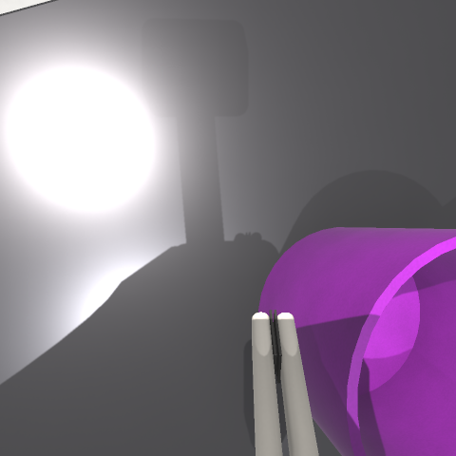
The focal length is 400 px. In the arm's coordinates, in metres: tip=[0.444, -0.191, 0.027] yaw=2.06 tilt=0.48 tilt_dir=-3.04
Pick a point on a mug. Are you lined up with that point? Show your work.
Mug: pixel (453, 339)
Spot straight below the gripper: (230, 285)
Gap right in the picture: about 0.100 m
Gap up in the picture: about -0.023 m
Picture right, in the arm's axes = (cos(yaw), sin(yaw)) = (cos(2.06), sin(2.06)) = (-0.470, 0.883)
Picture up, in the arm's axes = (-sin(yaw), cos(yaw)) = (-0.883, -0.470)
Move = gap right * picture right + gap up * picture up = 0.100 * (-0.470, 0.883) + (-0.023) * (-0.883, -0.470) = (-0.027, 0.099) m
New position = tip + move = (0.444, -0.191) + (-0.027, 0.099) = (0.417, -0.092) m
Distance to move = sqrt((-0.027)^2 + 0.099^2) = 0.103 m
Lined up (within 0.02 m)? 0.103 >= 0.02, so no
